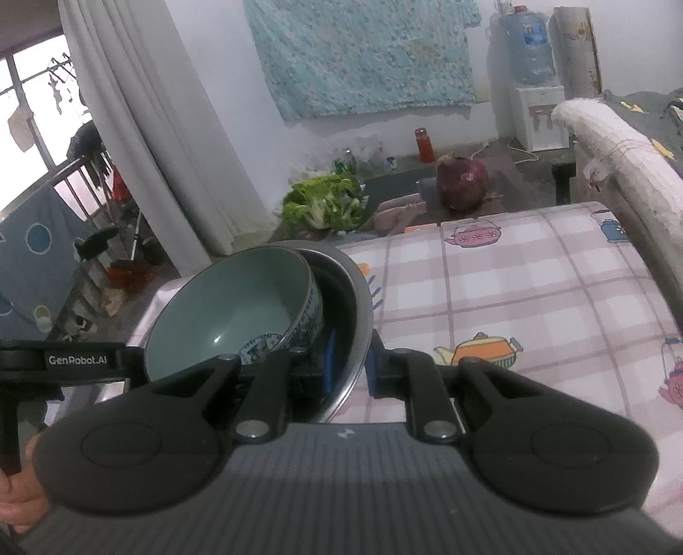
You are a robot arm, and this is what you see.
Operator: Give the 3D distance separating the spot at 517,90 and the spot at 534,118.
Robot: 17.7 centimeters
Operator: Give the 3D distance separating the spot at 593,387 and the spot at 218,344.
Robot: 28.6 centimeters
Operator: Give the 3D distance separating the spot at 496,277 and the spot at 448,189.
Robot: 22.7 centimeters
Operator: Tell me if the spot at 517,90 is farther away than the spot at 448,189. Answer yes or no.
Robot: yes
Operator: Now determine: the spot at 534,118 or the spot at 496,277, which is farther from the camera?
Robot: the spot at 534,118
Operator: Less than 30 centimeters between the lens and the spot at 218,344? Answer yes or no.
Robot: yes
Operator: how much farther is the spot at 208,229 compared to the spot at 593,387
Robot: 145.1 centimeters
